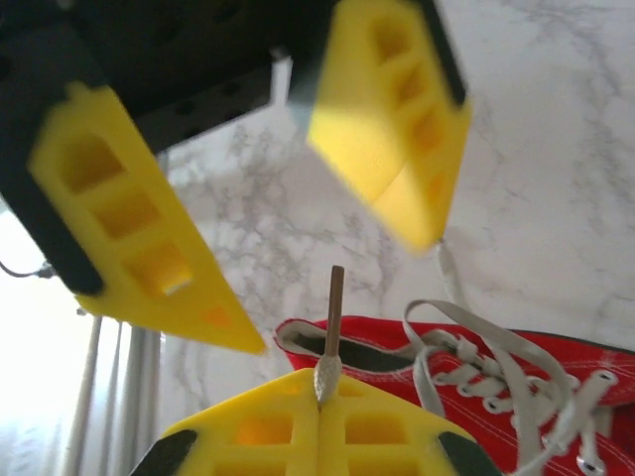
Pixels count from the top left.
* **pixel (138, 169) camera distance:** 76 mm
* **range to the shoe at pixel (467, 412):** 205 mm
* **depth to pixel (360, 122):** 108 mm
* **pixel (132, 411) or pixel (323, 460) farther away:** pixel (132, 411)
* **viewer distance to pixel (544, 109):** 351 mm
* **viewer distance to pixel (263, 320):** 343 mm
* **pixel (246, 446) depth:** 61 mm
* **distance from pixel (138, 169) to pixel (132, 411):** 344 mm
